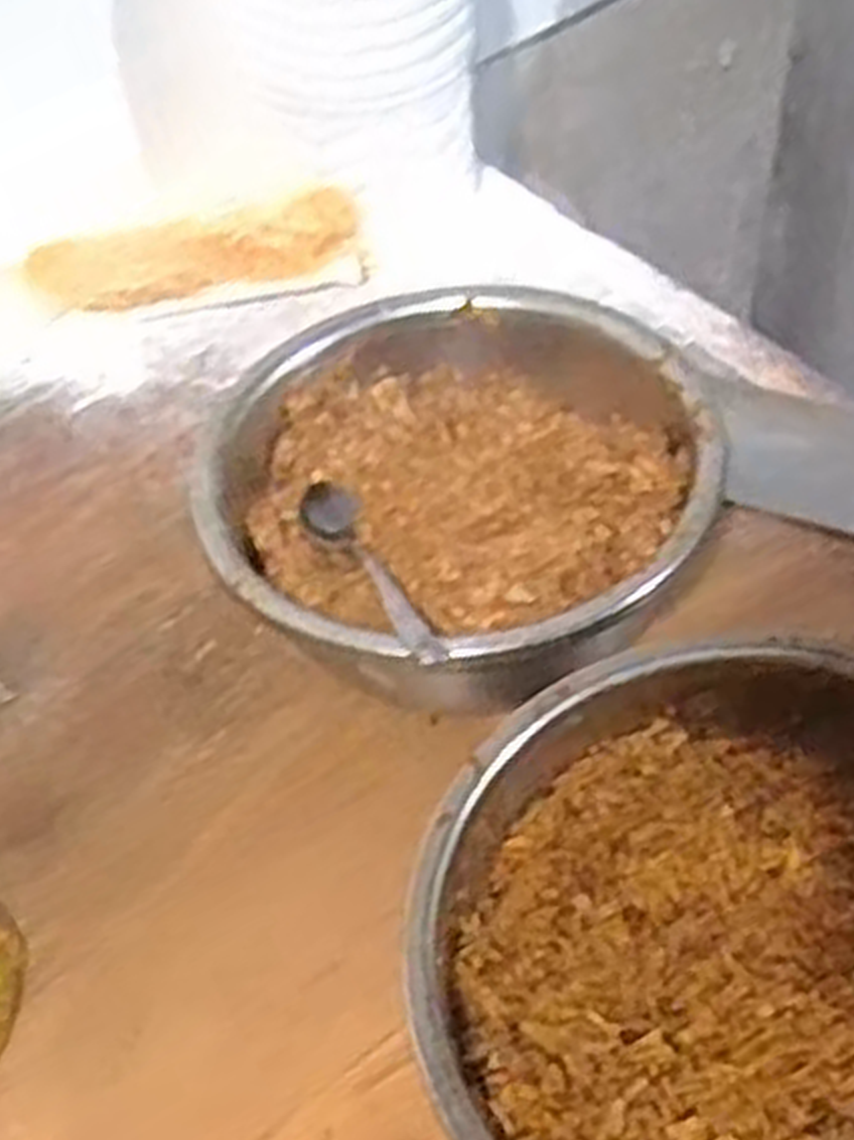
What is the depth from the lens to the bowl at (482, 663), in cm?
69.3
